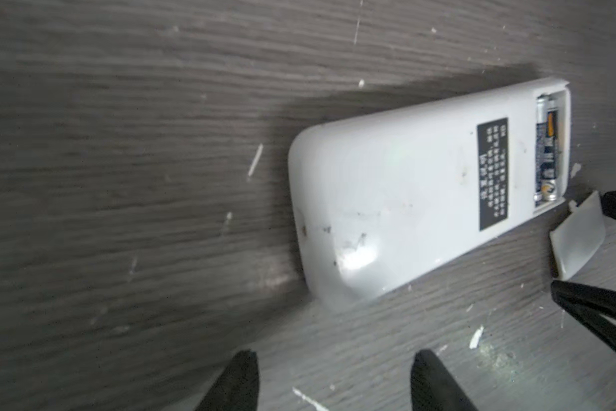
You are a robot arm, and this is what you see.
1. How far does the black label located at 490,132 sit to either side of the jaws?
Right: 5.8 cm.
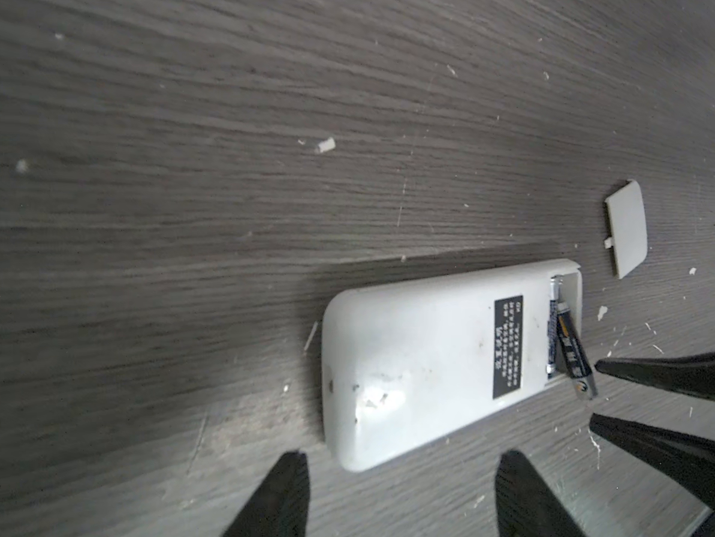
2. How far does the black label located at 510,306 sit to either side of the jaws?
Right: 4.7 cm.
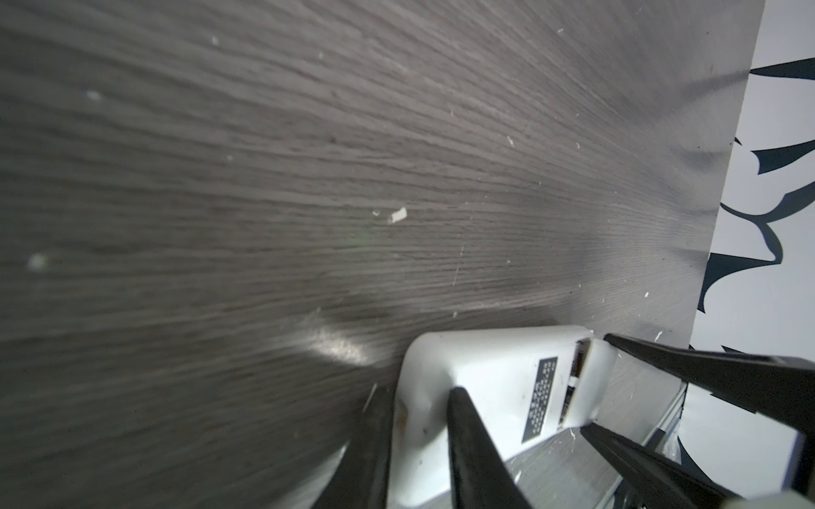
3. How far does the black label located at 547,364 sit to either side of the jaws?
Right: 5.9 cm.
